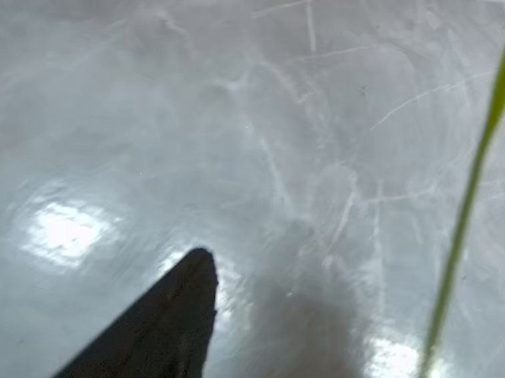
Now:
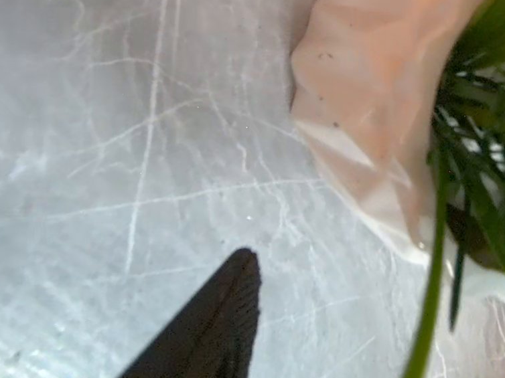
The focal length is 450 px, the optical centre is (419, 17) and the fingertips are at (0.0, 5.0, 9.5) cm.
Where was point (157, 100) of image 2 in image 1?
out of view
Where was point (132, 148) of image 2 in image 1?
out of view
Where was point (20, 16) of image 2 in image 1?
out of view
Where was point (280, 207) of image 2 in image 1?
out of view
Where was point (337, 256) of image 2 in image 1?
[472, 36]
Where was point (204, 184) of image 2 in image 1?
out of view
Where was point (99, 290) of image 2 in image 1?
[299, 66]
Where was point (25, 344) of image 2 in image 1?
[262, 106]
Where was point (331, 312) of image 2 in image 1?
[477, 82]
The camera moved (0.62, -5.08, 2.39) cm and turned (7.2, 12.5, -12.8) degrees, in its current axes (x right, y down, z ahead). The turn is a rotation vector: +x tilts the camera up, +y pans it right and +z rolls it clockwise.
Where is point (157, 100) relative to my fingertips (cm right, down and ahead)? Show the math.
Match in image 1: out of view, so can't triangulate
Depth by eye ≈ 13.7 cm
Right of the camera = (x - centre x) × depth / focal length = (157 - 419) × 13.7 / 450 = -8.0 cm
Down from the camera = (y - centre y) × depth / focal length = (100 - 17) × 13.7 / 450 = 2.5 cm
From the fingertips = (right, down, depth) - fingertips = (-8.0, 2.5, 13.7) - (0.0, 5.0, 9.5) = (-8.0, -2.5, 4.2) cm
Would closing now pinch that exact spot? no
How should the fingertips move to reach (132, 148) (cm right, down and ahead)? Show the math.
Match in image 1: out of view, so can't triangulate
Depth by eye ≈ 13.4 cm
Right of the camera ≈ -8.5 cm
Down from the camera ≈ 3.7 cm
From the fingertips = (right, down, depth) - fingertips = (-8.5, 3.7, 13.4) - (0.0, 5.0, 9.5) = (-8.5, -1.3, 3.9) cm
Would closing now pinch that exact spot? no
